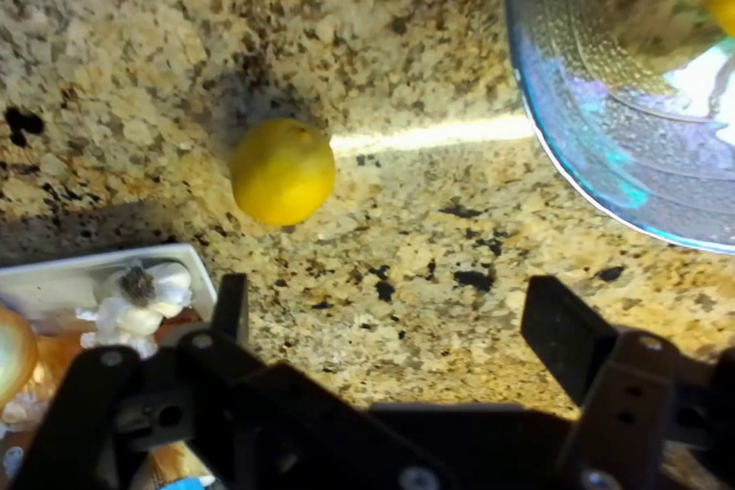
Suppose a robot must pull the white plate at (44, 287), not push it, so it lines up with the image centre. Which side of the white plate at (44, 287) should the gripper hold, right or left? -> Right.
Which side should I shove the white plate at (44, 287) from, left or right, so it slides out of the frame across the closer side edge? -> Right.
